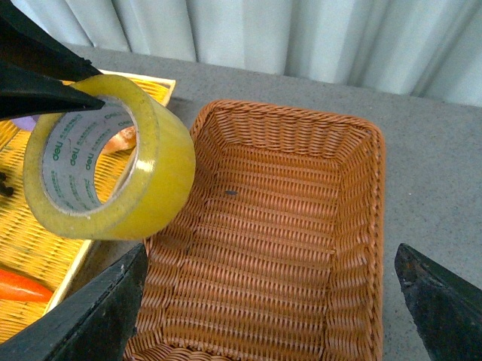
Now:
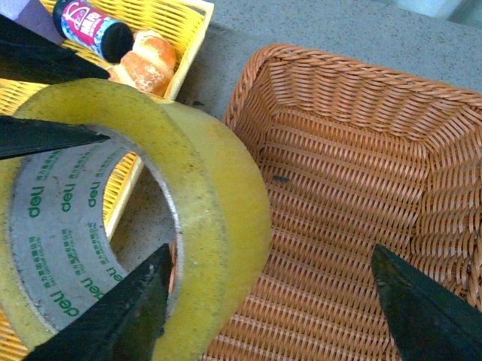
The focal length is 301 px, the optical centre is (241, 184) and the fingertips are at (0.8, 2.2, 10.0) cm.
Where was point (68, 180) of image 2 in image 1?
[75, 145]
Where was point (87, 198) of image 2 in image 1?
[85, 162]
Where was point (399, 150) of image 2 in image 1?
[318, 165]
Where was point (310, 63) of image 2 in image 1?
[243, 109]
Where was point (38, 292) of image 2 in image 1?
[55, 196]
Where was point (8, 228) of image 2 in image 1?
[41, 161]
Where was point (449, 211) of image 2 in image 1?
[354, 198]
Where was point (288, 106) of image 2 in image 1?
[234, 144]
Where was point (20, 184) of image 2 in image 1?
[51, 136]
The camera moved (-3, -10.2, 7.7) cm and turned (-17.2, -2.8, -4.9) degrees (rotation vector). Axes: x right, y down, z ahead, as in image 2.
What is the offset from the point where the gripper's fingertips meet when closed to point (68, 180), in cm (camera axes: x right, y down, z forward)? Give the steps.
Match in image 1: (75, 145)
Lens distortion: small
Without the rotation = (75, 145) rotated by (17.2, 2.8, 4.9) degrees = (87, 34)
Parallax in y = 34 - 180 = -146 px
Pixels from centre = 34 - 184 = -150 px
Depth = (focal length * move down - pixels from centre * move ahead) / parallax = (301 * (-10.2) - (-150) * 7.7) / (-146) = (-3070.2 - (-1155)) / (-146) = -1915.2 / (-146) = 13.1 cm
Right of the camera = (x - centre x) * depth / focal length = (68 - 241) * 13.1 / 301 = -7.5 cm
Down from the camera = (y - centre y) * depth / focal length = (180 - 184) * 13.1 / 301 = -0.2 cm
Offset = (right, down, depth) - fingertips = (-7.5, -0.2, 13.1) - (0.8, 2.2, 10.0) = (-8.3, -2.4, 3.1) cm
Would the fingertips close on that exact spot? no
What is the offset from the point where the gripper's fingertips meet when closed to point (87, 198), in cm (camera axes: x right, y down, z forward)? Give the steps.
Match in image 1: (85, 162)
Lens distortion: small
Without the rotation = (85, 162) rotated by (17.2, 2.8, 4.9) degrees = (99, 54)
Parallax in y = 54 - 198 = -144 px
Pixels from centre = 54 - 184 = -130 px
Depth = (focal length * move down - pixels from centre * move ahead) / parallax = (301 * (-10.2) - (-130) * 7.7) / (-144) = (-3070.2 - (-1001)) / (-144) = -2069.2 / (-144) = 14.4 cm
Right of the camera = (x - centre x) * depth / focal length = (87 - 241) * 14.4 / 301 = -7.4 cm
Down from the camera = (y - centre y) * depth / focal length = (198 - 184) * 14.4 / 301 = 0.7 cm
Offset = (right, down, depth) - fingertips = (-7.4, 0.7, 14.4) - (0.8, 2.2, 10.0) = (-8.2, -1.5, 4.4) cm
Would the fingertips close on that exact spot? no
